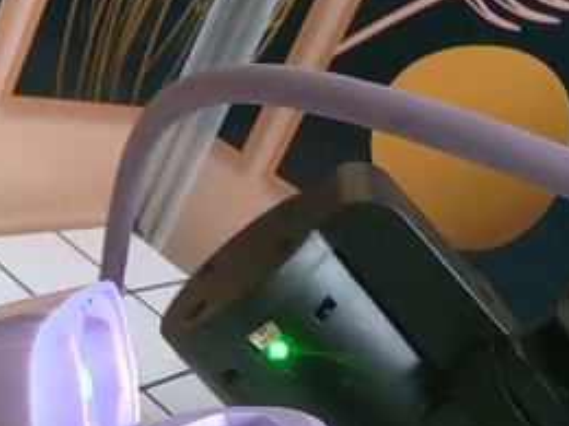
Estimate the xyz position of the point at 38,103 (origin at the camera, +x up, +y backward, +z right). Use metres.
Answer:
(0.090, -0.711, -0.204)

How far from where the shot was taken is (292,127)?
0.845 m

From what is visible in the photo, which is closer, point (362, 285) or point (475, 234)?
point (362, 285)

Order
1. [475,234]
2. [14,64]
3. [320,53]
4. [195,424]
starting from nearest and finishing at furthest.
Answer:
[195,424]
[14,64]
[475,234]
[320,53]

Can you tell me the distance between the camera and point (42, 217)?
2.603 feet

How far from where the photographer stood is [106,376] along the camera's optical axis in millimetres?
85

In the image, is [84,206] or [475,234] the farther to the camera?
[84,206]

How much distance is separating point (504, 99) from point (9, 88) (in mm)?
407

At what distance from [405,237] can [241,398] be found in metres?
0.054

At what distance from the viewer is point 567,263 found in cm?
73.0

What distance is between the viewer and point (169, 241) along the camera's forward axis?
91.4 centimetres

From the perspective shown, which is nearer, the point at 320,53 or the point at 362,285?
the point at 362,285

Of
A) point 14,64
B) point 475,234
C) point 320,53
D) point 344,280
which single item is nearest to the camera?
point 344,280

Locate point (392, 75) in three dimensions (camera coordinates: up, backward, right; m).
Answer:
(0.123, -0.795, 0.096)

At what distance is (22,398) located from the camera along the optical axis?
0.214ft

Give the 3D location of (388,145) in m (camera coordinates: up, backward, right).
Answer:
(0.060, -0.798, 0.093)

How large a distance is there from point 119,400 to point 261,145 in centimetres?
77.9

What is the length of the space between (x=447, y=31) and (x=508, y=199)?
15.5 centimetres

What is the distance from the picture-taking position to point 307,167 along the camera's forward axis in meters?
0.839

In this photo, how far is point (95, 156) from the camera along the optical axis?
2.656 feet

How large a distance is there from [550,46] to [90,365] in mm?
705

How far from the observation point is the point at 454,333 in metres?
0.209

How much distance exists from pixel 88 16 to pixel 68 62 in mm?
41
